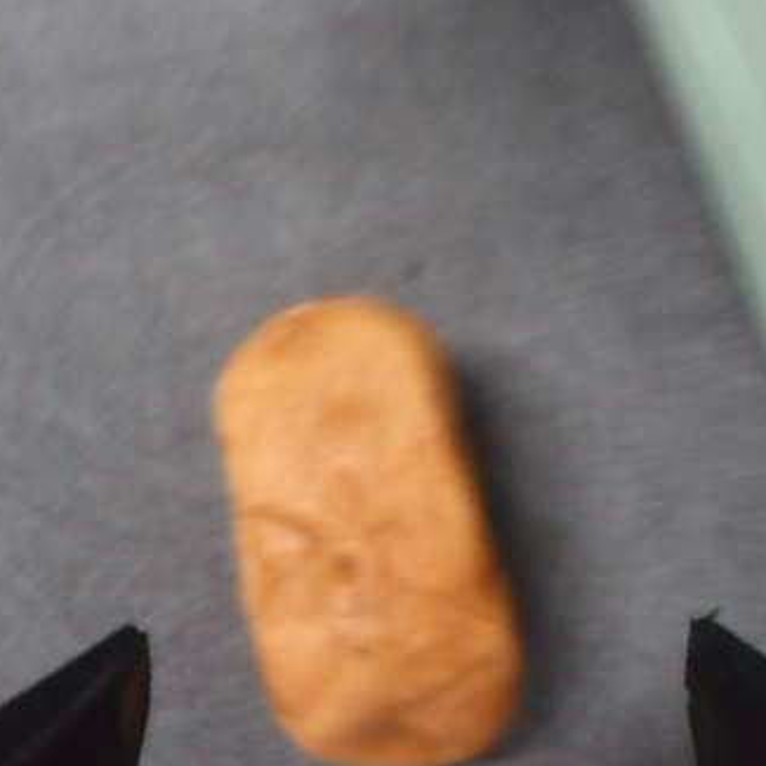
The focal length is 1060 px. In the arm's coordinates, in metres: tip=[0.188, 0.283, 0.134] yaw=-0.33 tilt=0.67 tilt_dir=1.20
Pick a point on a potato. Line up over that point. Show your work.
Potato: at (364, 526)
Going straight down, the gripper lands at: (405, 684)
Gap right in the picture ≈ -0.007 m
Gap up in the picture ≈ 0.027 m
Picture right, in the arm's axes = (cos(yaw), sin(yaw)) = (cos(-0.33), sin(-0.33)) = (0.946, -0.324)
Picture up, in the arm's axes = (-sin(yaw), cos(yaw)) = (0.324, 0.946)
Move = gap right × picture right + gap up × picture up = -0.007 × (0.946, -0.324) + 0.027 × (0.324, 0.946) = (0.002, 0.028) m
Goal = tip + move = (0.188, 0.283) + (0.002, 0.028) = (0.190, 0.311) m
Length of the move = √(0.002² + 0.028²) = 0.028 m
Lined up before the move (within 0.02 m)? 0.028 ≥ 0.02, so no
